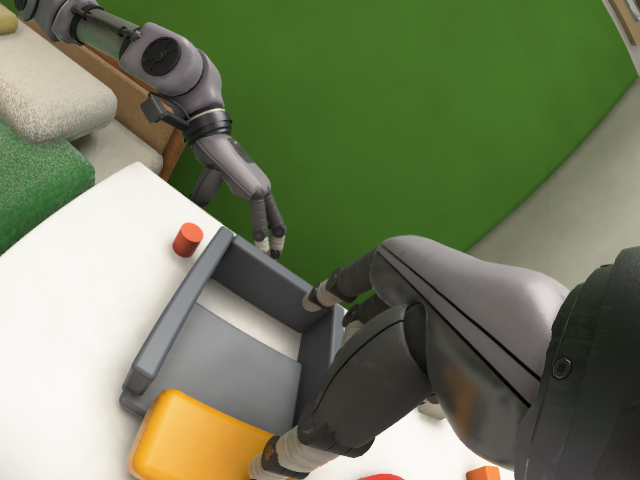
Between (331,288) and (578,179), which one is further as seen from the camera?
(578,179)

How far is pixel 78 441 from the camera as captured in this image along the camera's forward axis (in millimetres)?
94

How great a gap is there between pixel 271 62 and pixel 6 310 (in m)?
1.11

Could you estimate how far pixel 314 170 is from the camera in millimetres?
1178

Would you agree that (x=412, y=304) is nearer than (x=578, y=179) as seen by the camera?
Yes

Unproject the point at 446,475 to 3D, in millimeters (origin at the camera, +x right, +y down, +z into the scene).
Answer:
(153, 286, 251)

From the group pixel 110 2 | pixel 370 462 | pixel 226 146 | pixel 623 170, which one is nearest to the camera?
pixel 370 462

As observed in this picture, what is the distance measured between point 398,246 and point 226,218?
1318 mm

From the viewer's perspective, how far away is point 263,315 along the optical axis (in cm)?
26.2

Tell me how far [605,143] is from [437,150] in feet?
2.77

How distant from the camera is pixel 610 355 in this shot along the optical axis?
0.075 feet

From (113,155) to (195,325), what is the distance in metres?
0.79

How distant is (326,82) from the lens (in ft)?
3.23

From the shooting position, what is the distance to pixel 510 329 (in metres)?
0.05

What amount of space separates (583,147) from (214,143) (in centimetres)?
152.0

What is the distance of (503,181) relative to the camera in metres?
1.11

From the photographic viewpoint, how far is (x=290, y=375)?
220 mm

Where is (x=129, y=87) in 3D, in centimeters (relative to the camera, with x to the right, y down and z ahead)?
(-62.6, -50.1, 73.1)

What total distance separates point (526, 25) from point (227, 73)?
1.23 m

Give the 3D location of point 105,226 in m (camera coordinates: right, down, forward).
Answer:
(-0.178, -0.011, 0.198)

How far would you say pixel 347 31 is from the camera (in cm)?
87.3

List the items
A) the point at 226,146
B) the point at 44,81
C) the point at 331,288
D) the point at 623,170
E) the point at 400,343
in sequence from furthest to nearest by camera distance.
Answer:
the point at 623,170
the point at 44,81
the point at 226,146
the point at 331,288
the point at 400,343

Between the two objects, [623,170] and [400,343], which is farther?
[623,170]
